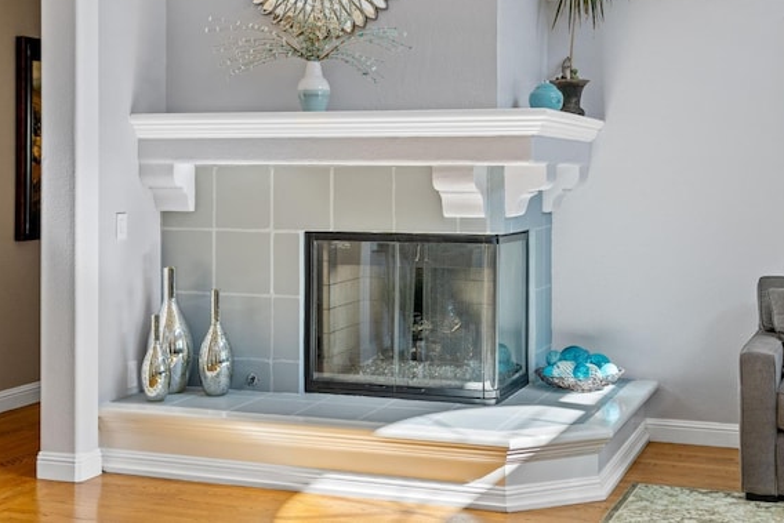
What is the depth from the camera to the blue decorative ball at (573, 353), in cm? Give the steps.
Edge pixels: (561, 351), (589, 357)
Physical size across the line of sight ≈ 12.6 cm
Apparent size = √((589 − 561)² + (357 − 351)²) = 29 px
Focal length ≈ 1160 px
Distance = focal length × physical size ÷ apparent size = 1160 × 12.6 ÷ 29 = 504.0 cm
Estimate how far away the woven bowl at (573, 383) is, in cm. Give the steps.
Edge pixels: (536, 374), (623, 374)
Physical size across the line of sight ≈ 36.9 cm
Apparent size = 623 − 536 = 87 px
Distance = focal length × physical size ÷ apparent size = 1160 × 36.9 ÷ 87 = 492.0 cm
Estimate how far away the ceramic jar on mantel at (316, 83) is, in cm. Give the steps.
Edge pixels: (313, 60), (313, 111)
Physical size across the line of sight ≈ 20.2 cm
Apparent size = 111 − 60 = 51 px
Distance = focal length × physical size ÷ apparent size = 1160 × 20.2 ÷ 51 = 459.5 cm
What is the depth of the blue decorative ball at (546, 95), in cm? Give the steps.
Edge pixels: (528, 97), (563, 97)
Physical size across the line of sight ≈ 14.2 cm
Apparent size = 563 − 528 = 35 px
Distance = focal length × physical size ÷ apparent size = 1160 × 14.2 ÷ 35 = 470.6 cm
